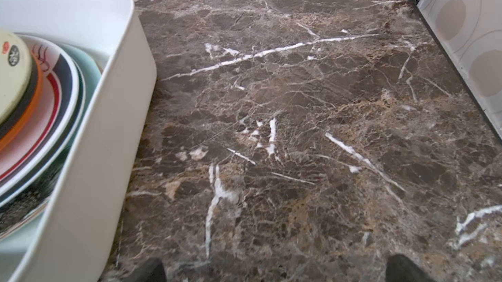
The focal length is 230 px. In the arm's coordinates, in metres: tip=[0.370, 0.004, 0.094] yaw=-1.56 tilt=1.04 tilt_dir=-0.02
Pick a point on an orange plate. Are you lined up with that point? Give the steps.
Orange plate: pixel (7, 138)
Going straight down, the gripper lands at: (269, 280)
Error right in the picture ≈ -0.192 m
Error up in the picture ≈ 0.083 m
Picture right, in the arm's axes = (cos(yaw), sin(yaw)) = (cos(-1.56), sin(-1.56)) = (0.011, -1.000)
Picture up, in the arm's axes = (-sin(yaw), cos(yaw)) = (1.000, 0.011)
Move = error right · picture right + error up · picture up = -0.192 · (0.011, -1.000) + 0.083 · (1.000, 0.011) = (0.081, 0.193) m
Goal = tip + move = (0.370, 0.004) + (0.081, 0.193) = (0.451, 0.197) m
Distance to move = √(0.081² + 0.193²) = 0.209 m
Lined up (within 0.02 m)? 0.209 ≥ 0.02, so no
